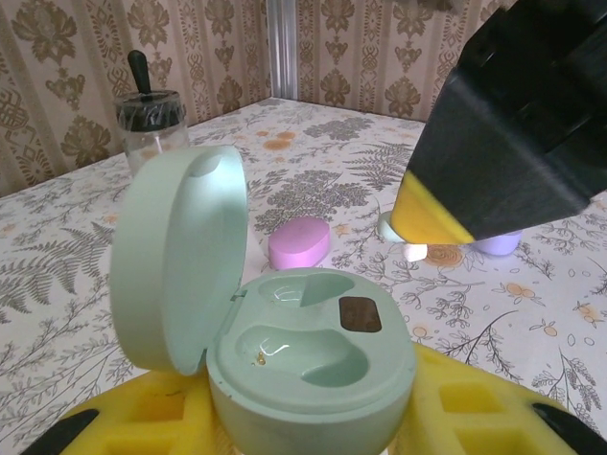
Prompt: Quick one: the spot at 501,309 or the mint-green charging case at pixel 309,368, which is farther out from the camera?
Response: the spot at 501,309

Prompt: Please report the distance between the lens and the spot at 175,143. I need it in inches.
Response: 14.6 inches

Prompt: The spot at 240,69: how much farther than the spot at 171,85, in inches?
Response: 4.5 inches

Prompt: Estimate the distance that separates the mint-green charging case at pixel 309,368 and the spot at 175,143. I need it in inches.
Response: 13.6 inches

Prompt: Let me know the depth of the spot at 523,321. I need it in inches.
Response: 10.2 inches

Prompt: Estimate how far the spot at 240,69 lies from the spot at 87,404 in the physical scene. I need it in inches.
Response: 28.4 inches

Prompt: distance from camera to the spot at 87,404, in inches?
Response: 2.5 inches

